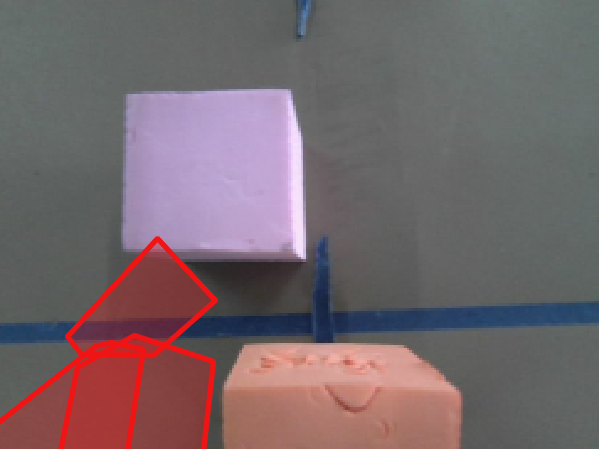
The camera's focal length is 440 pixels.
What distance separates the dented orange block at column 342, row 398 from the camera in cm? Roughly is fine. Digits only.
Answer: 12
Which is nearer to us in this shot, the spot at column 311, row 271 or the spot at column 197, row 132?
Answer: spot at column 197, row 132
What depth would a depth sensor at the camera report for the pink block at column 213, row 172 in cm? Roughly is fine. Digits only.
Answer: 16
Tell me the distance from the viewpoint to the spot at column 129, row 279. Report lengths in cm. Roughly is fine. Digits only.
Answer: 21
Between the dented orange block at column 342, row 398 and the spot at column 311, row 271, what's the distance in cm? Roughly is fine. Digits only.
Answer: 9
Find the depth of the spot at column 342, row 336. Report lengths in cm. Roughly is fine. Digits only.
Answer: 20
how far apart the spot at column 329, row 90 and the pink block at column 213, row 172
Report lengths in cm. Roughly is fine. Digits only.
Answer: 9
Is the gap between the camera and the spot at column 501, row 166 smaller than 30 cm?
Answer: yes
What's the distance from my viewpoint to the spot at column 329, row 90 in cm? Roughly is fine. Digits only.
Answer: 22
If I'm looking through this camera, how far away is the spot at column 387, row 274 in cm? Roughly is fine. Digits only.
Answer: 20
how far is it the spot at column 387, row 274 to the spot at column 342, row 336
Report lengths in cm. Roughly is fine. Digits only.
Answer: 4
